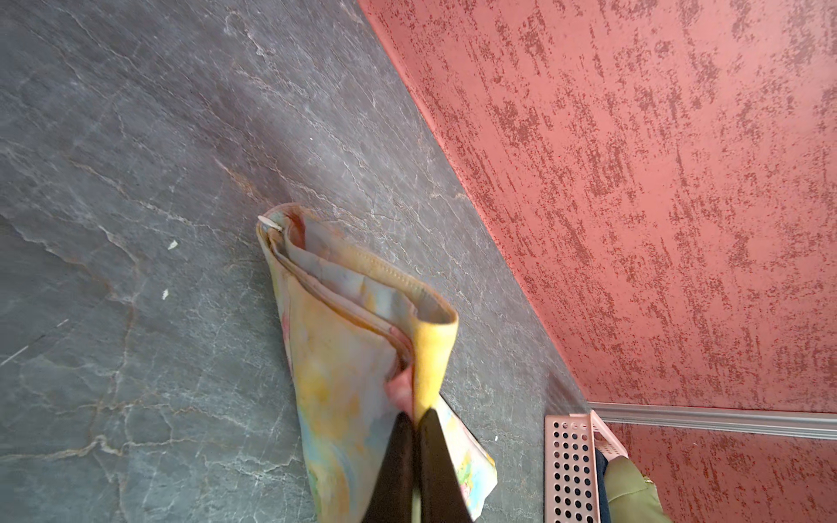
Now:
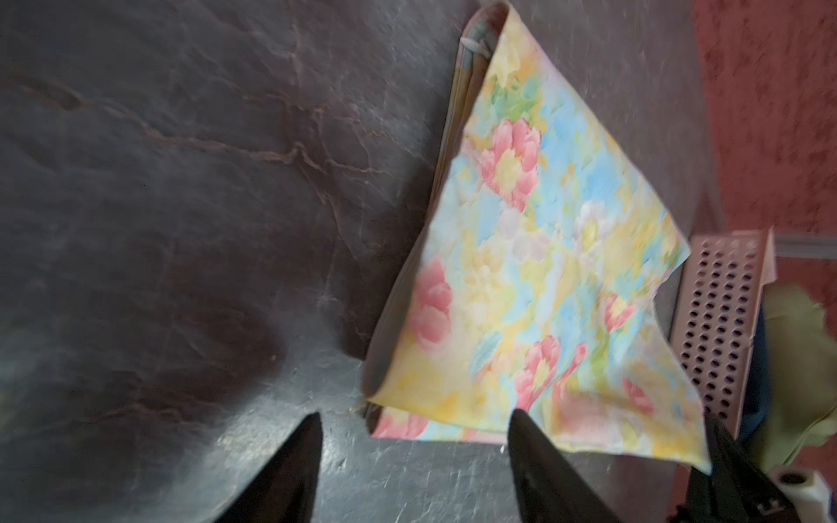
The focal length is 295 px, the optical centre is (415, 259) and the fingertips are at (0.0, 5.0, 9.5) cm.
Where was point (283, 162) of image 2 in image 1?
[78, 455]
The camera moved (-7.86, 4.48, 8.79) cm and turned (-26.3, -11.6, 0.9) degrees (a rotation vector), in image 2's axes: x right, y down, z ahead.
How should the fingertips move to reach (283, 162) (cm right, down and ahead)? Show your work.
Same point in image 1: (78, 455)
Lens distortion: small, but non-square pixels can throw off triangulation
Depth ≈ 10.6 cm
Right of the camera ≈ -4.7 cm
Down from the camera ≈ -3.3 cm
Offset = (right, down, depth) − fingertips = (-4.7, -3.3, 10.6) − (0.0, 5.0, 9.5) = (-4.7, -8.3, 1.1) cm
Between the fingers? no
